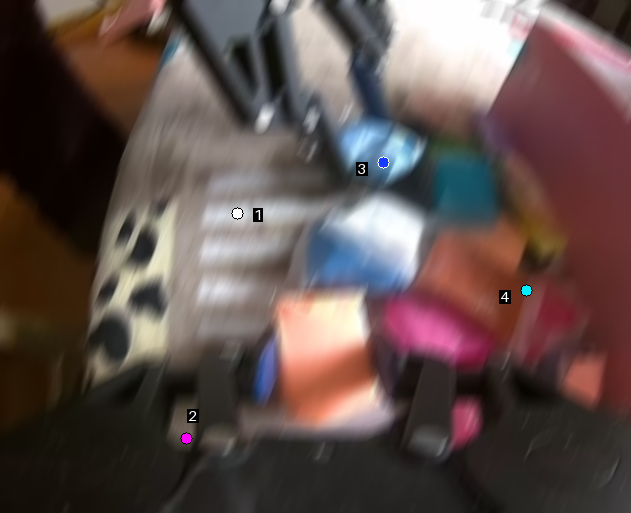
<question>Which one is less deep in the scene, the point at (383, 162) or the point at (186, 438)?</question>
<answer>The point at (186, 438)</answer>
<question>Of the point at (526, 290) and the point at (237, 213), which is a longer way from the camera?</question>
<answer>The point at (237, 213)</answer>
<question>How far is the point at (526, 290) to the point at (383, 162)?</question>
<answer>~107 millimetres</answer>
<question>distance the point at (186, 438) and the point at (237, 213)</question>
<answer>~127 millimetres</answer>
